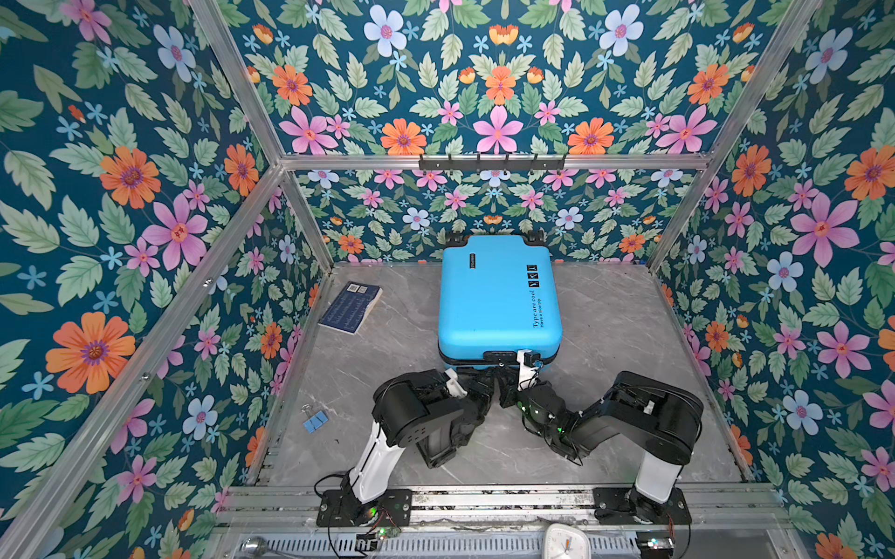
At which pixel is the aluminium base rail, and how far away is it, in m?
(461, 507), 0.762 m
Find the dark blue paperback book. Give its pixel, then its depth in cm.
(346, 314), 107.5 cm
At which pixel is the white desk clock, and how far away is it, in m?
(562, 540), 0.686 m
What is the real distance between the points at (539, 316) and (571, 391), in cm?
25.9
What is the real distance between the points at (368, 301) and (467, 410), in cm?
55.3
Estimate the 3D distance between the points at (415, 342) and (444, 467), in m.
0.36
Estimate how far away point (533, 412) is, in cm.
69.9
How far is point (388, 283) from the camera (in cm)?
116.7
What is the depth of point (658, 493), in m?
0.61
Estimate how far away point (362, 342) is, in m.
1.03
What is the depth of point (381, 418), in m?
0.54
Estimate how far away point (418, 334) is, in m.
1.04
